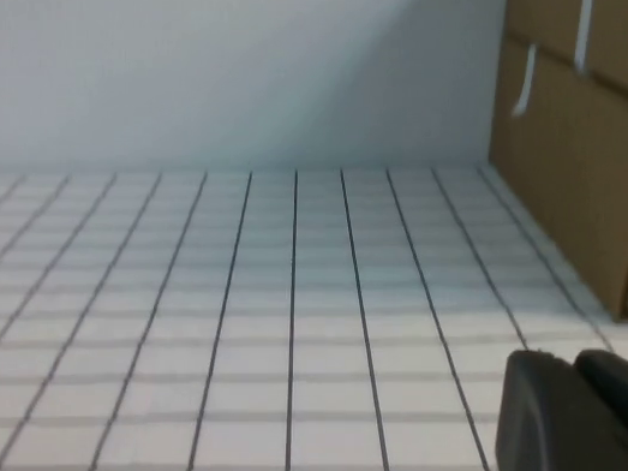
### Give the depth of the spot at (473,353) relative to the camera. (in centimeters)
About 44.0 cm from the camera.

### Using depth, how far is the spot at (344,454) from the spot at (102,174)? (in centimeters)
47.9 cm or so.

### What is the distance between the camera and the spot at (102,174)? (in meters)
It's roughly 0.741 m from the lens.

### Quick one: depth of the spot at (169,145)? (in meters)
Looks like 0.739 m.

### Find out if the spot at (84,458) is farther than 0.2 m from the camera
Yes.

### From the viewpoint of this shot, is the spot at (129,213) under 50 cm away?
No.

